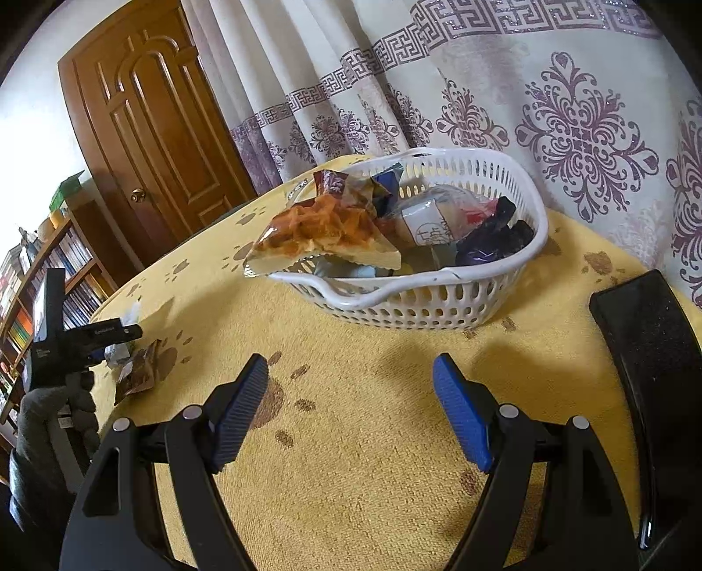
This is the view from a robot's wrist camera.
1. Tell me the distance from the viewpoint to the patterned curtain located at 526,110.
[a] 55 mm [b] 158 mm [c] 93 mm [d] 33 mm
b
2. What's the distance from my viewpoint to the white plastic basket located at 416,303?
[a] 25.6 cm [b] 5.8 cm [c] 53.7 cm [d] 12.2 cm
d
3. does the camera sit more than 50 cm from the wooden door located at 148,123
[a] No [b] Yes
b
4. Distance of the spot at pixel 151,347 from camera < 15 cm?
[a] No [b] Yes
a
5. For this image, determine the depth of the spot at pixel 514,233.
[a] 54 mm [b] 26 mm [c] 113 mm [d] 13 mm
c
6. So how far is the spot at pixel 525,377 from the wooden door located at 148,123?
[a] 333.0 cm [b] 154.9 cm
b
